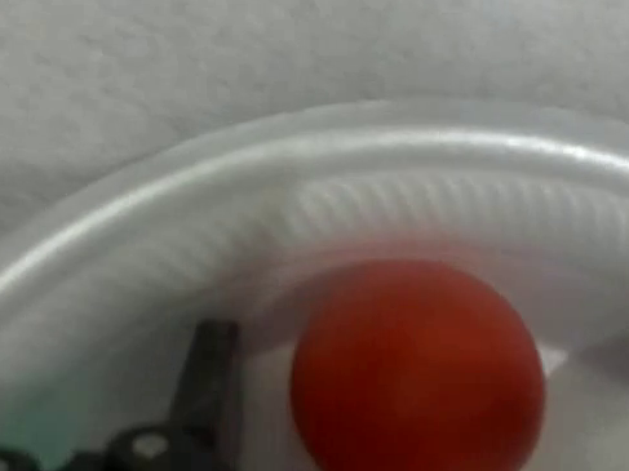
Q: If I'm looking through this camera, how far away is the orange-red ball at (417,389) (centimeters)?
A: 15 cm from the camera.
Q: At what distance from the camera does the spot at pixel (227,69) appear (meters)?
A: Looks like 0.16 m.
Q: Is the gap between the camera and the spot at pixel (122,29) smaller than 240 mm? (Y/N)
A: Y
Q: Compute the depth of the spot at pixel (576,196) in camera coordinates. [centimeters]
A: Depth: 15 cm.
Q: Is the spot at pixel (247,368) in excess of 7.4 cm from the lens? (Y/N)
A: Y
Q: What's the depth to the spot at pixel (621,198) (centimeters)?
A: 15 cm, roughly.
